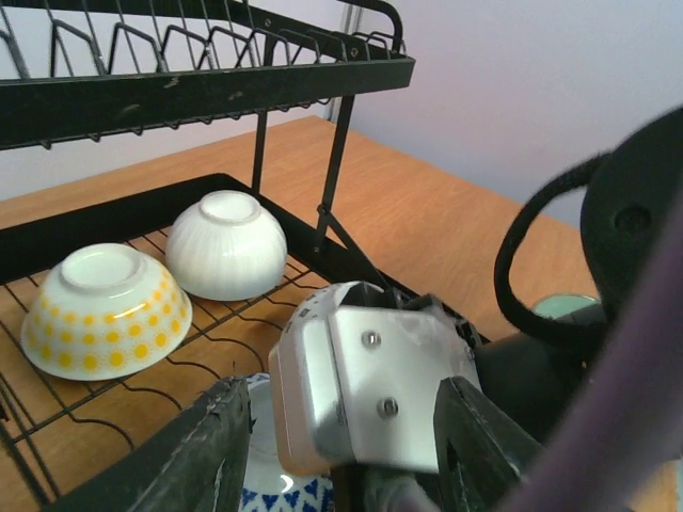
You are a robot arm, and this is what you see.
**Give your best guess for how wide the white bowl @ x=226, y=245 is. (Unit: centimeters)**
about 10.9 cm

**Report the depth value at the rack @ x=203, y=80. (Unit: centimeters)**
about 16.8 cm

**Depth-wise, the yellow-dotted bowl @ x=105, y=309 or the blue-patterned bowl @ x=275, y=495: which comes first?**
the blue-patterned bowl

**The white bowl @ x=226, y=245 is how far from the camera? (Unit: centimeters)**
about 36.7 cm

